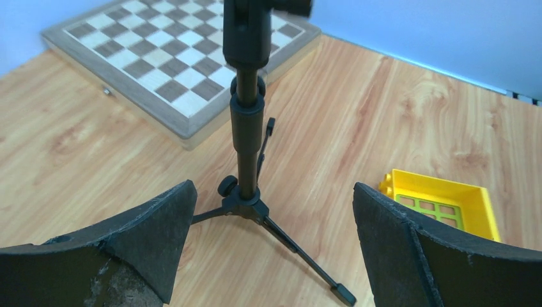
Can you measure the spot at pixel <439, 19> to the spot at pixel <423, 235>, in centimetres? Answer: 50.2 cm
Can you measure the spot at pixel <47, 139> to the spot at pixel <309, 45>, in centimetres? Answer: 36.5 cm
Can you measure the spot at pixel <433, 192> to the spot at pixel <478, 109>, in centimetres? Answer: 19.0 cm
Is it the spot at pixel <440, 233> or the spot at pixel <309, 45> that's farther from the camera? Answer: the spot at pixel <309, 45>
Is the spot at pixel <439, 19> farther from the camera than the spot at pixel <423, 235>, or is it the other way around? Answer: the spot at pixel <439, 19>
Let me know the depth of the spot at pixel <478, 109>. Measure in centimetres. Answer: 39.8 cm
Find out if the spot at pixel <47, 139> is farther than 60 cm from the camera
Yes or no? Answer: no
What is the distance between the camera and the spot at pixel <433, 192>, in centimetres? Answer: 30.0 cm
